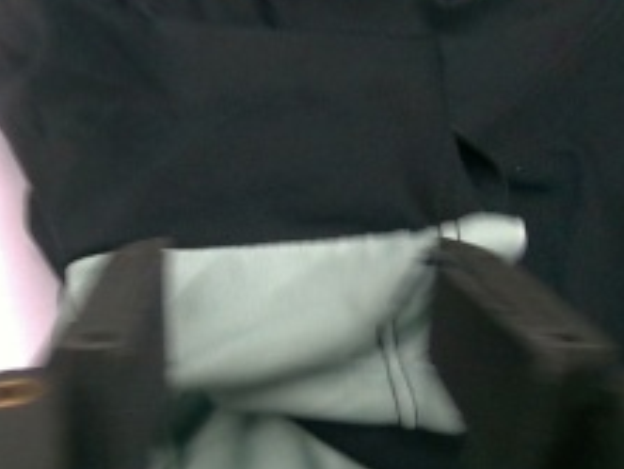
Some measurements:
**what is the distance from camera to the spot at (224, 12) minus the distance to the spot at (128, 439)
(in inches) No need to be exact.**
5 in

**How far are the spot at (393, 156) and the spot at (614, 103) from each other? (in inches) No need to be exact.**
3 in

**what depth is the spot at (393, 156) at
(in inches) No need to be exact.**
7 in

**distance from camera to the spot at (179, 103)? (in inches) No need to be exact.**
7 in

**What's the depth to the spot at (399, 300)? (in inches) No need to be exact.**
4 in

